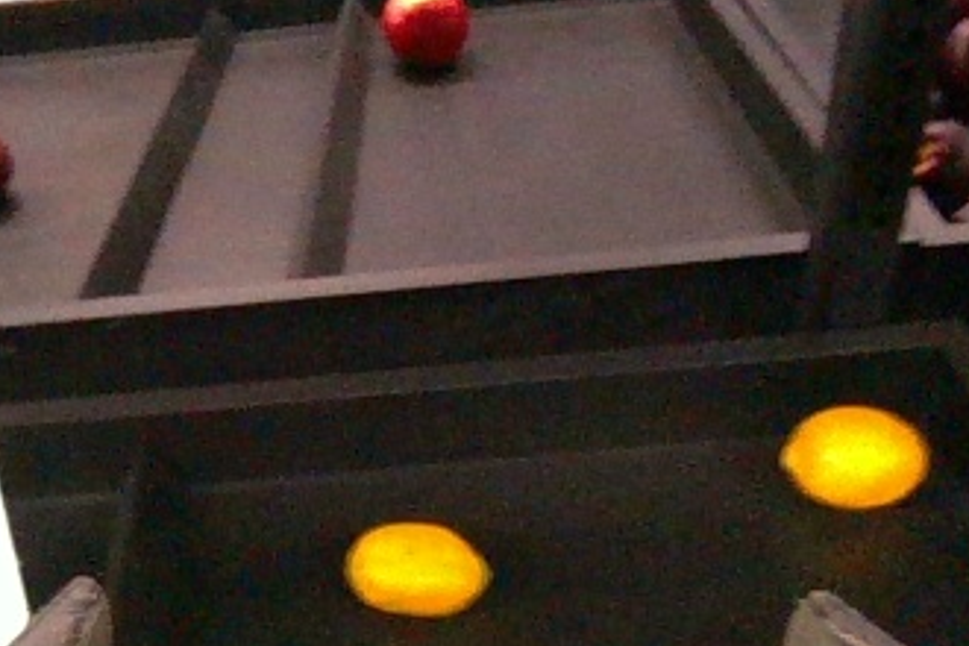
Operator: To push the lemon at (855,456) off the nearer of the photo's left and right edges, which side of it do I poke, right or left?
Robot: Left.
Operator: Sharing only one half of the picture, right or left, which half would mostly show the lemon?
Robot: Right.
